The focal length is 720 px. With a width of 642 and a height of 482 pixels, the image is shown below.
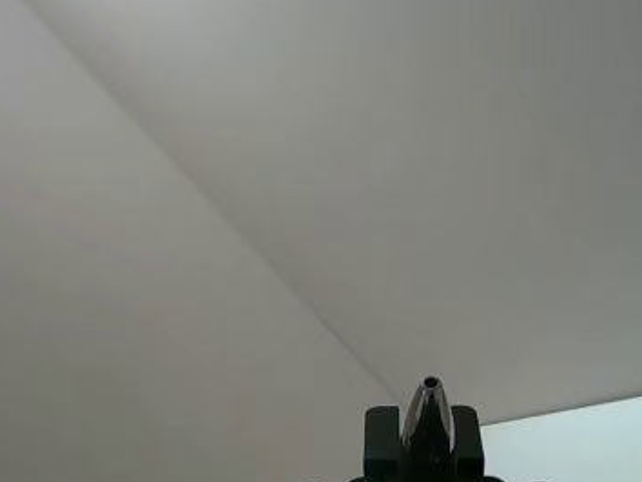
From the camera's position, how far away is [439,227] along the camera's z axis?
0.663 meters

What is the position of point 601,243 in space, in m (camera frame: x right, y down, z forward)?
(0.211, 0.002, 0.522)

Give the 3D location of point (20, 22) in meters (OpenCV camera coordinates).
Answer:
(-0.398, -0.291, 0.990)

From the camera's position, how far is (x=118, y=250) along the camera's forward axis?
3.067 ft

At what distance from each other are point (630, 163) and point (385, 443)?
368 mm

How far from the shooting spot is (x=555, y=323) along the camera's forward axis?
0.627 meters

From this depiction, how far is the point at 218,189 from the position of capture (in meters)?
0.983

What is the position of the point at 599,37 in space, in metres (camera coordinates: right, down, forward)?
(0.166, -0.122, 0.417)

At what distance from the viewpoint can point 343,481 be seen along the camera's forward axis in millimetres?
950

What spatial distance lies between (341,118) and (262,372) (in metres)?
0.422

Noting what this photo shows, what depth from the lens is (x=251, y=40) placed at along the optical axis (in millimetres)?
696

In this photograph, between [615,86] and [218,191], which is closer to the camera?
[615,86]

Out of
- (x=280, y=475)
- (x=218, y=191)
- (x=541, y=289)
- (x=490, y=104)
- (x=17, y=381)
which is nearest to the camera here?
(x=490, y=104)

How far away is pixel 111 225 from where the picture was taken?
944mm

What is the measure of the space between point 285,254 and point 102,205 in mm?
244

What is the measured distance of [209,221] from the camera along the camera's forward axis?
1.002 metres

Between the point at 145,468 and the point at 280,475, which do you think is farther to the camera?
the point at 280,475

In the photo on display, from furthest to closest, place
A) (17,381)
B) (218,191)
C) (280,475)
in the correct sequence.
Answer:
(218,191) > (280,475) > (17,381)

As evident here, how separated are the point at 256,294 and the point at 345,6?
0.510 meters

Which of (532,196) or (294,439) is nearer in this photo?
(532,196)

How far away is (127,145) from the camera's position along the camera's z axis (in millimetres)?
993

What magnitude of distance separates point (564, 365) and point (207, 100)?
0.490 meters

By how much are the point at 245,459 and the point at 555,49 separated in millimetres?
659
